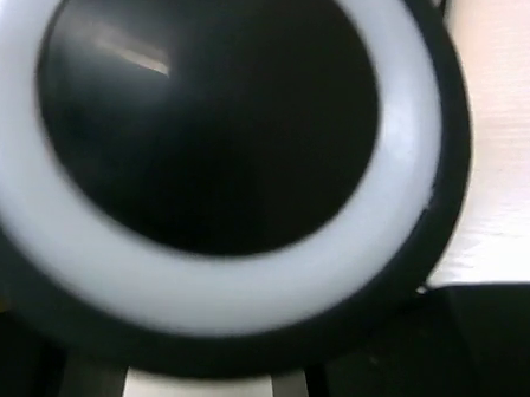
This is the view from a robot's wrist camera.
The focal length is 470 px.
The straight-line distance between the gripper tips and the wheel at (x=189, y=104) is 10 centimetres.
